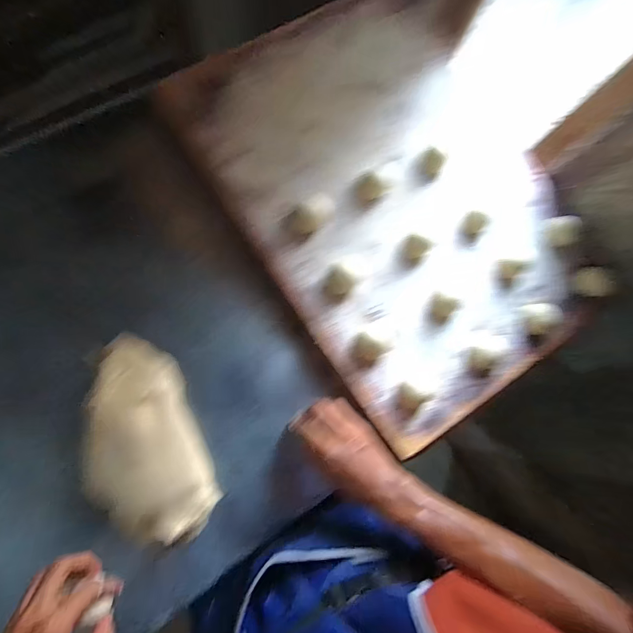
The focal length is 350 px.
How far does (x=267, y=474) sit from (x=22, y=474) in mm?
297

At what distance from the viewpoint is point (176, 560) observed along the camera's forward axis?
0.41 metres

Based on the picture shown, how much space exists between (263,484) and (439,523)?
0.23 m

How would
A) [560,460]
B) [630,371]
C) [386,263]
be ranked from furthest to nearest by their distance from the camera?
[560,460]
[630,371]
[386,263]

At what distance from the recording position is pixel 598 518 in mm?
797

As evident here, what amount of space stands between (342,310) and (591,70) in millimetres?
505

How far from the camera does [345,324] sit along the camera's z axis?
18.16 inches

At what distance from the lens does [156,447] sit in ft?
1.30

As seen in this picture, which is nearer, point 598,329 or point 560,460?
point 598,329

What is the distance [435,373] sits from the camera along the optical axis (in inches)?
18.14

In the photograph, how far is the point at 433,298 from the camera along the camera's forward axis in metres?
0.48

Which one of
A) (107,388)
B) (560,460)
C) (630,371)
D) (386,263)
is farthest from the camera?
(560,460)

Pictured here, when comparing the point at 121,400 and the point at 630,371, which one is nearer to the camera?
the point at 121,400

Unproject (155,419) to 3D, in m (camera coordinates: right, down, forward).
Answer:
(-0.195, 0.126, 0.407)

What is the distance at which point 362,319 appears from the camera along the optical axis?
0.47m

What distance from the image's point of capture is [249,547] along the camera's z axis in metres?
0.42

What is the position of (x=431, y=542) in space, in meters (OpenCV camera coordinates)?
(0.118, 0.234, 0.339)

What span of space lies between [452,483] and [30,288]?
3.908 feet

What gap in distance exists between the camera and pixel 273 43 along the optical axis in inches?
22.24

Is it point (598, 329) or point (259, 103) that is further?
point (598, 329)

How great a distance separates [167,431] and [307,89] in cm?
53.3

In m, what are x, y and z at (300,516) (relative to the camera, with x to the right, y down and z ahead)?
(-0.021, 0.265, 0.434)

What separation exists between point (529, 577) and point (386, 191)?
47.3cm
